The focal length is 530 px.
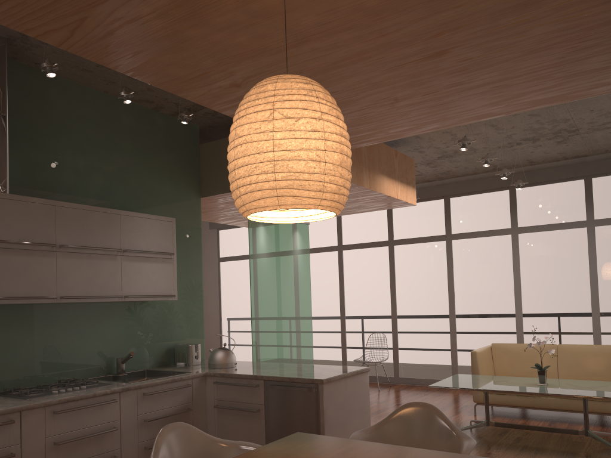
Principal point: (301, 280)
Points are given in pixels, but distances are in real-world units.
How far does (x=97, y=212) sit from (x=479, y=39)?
2.97 metres

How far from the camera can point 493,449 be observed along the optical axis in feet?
16.6

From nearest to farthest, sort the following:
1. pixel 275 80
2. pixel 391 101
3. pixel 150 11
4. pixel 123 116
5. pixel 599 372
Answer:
pixel 275 80 < pixel 150 11 < pixel 391 101 < pixel 123 116 < pixel 599 372

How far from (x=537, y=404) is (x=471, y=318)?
7.98 ft

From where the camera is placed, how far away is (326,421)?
390 cm

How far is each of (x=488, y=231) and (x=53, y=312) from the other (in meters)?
6.43

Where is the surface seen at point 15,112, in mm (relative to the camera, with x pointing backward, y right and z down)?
(-4015, -2183, -1279)

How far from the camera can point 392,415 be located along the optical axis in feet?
10.2

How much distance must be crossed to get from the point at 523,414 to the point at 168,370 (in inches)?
172

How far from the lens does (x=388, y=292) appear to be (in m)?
9.17

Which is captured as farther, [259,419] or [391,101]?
[259,419]

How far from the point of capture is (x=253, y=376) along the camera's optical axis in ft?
13.9

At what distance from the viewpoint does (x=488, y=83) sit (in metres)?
3.28

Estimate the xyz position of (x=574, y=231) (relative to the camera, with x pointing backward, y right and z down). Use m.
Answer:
(-7.56, 3.91, -0.70)

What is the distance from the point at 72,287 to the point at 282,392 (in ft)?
5.79

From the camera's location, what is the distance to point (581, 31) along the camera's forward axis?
2.66 meters

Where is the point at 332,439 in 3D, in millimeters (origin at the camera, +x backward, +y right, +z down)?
(-2521, 148, 765)

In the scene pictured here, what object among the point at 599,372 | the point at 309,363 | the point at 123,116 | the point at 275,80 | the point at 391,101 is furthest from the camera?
the point at 309,363

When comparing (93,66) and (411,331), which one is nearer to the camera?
(93,66)

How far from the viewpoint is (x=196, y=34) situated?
2.56 meters

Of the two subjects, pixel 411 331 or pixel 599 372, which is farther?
pixel 411 331

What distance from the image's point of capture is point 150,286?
452 centimetres

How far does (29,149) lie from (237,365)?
2.51 metres
